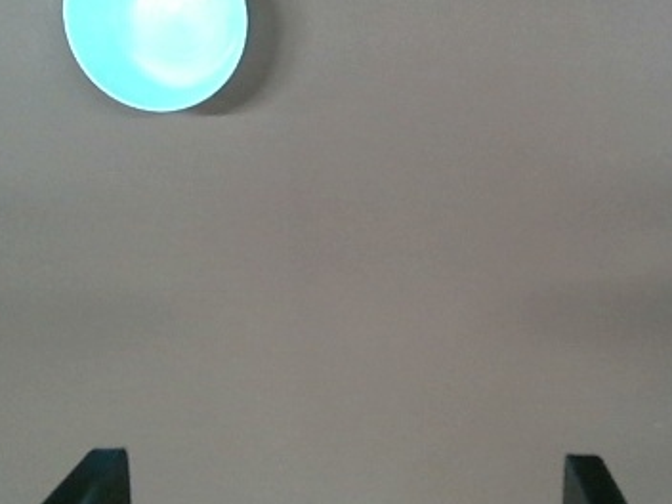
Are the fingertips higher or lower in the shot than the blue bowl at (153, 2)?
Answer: The fingertips are lower in the shot.
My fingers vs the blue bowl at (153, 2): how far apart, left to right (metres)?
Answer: That's 0.157 m to the left.
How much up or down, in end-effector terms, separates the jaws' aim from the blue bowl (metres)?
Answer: Estimate: 0.156 m up.
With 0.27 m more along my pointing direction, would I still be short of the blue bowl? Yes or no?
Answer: yes
